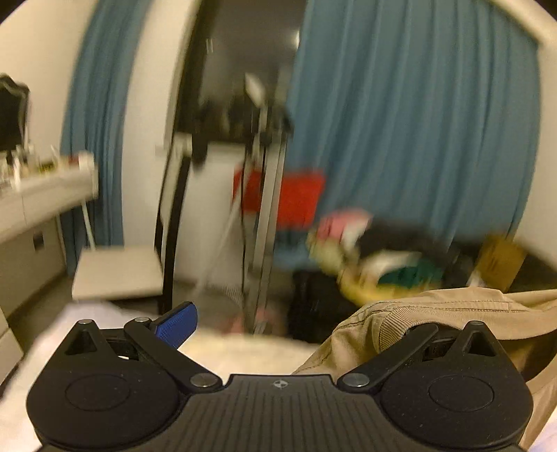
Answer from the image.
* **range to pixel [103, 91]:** 100 cm.
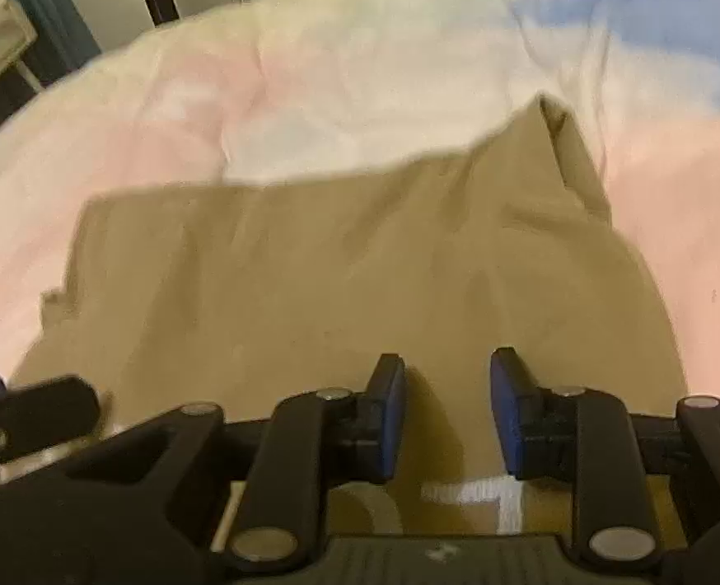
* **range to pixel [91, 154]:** 48 cm.
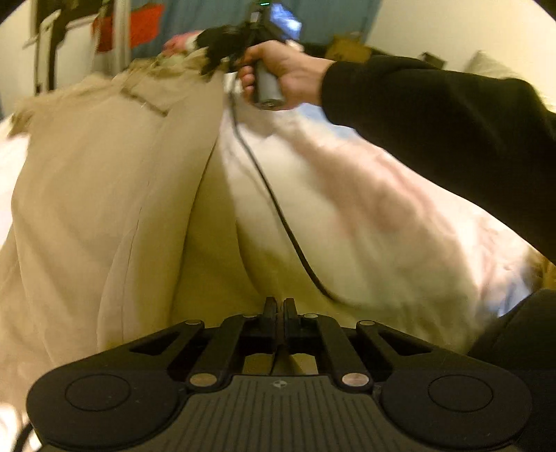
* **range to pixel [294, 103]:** 27 cm.
